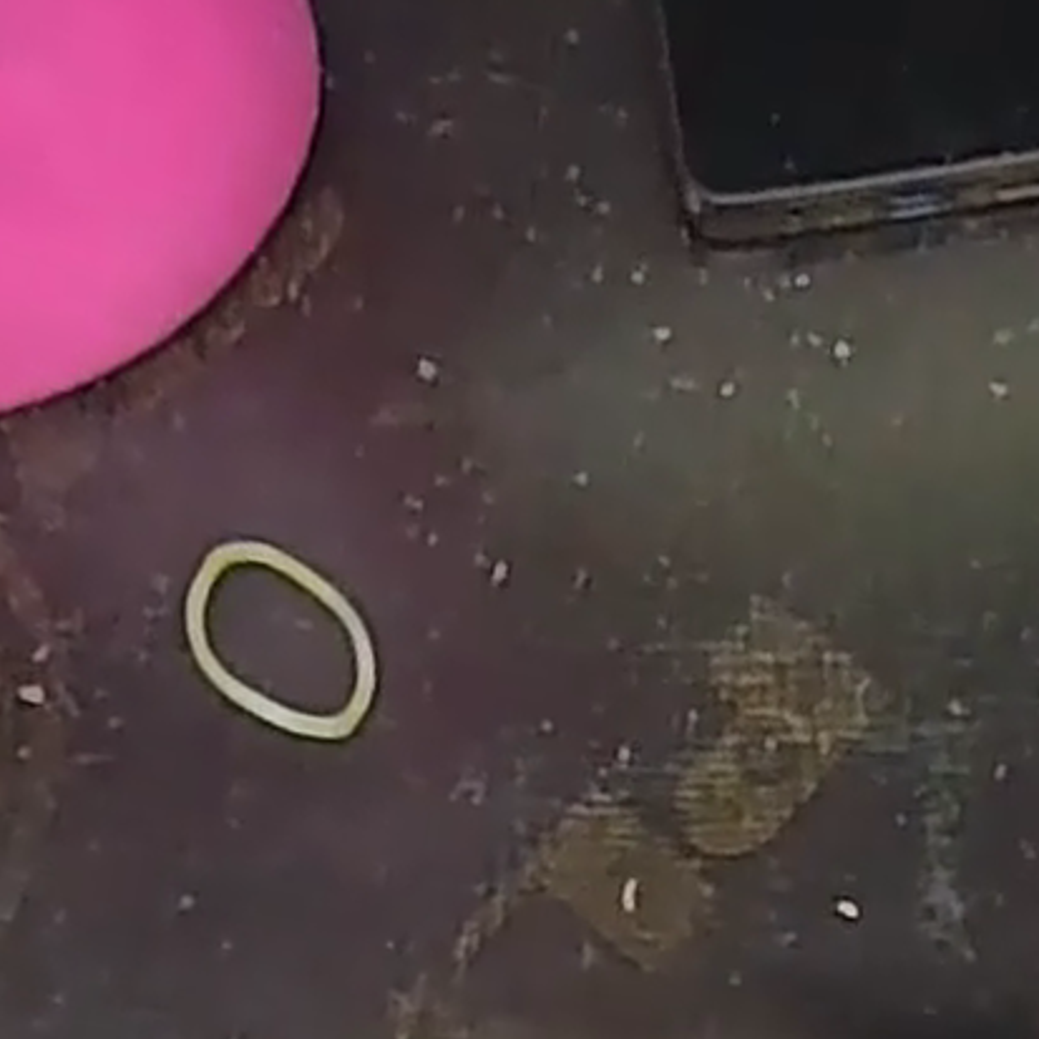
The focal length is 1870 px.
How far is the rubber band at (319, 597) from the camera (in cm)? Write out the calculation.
Opposite edges: (280, 546), (280, 733)
Actual span ≈ 2.7 cm
Span in the image = 733 - 546 = 187 px
Distance = focal length · actual span / span in the image = 1870 · 2.7 / 187 = 27.0 cm
